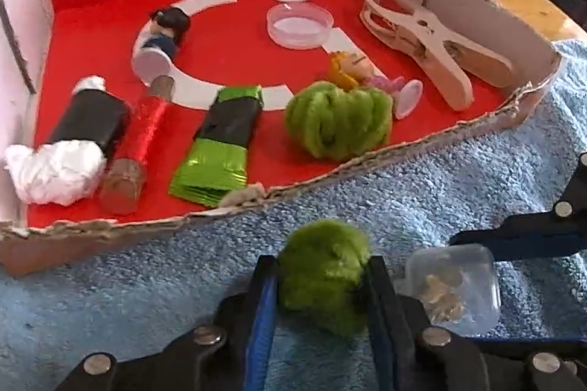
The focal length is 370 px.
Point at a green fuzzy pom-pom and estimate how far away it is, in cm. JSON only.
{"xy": [320, 286], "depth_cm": 10.5}
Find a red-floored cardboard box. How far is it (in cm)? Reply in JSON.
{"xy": [260, 201], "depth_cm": 10.0}
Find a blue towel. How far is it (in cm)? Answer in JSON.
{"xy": [49, 328], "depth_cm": 9.8}
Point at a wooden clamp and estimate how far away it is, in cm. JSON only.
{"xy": [435, 44], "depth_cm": 19.6}
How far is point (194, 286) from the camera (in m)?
0.12
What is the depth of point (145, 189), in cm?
13.7
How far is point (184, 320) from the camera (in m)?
0.11
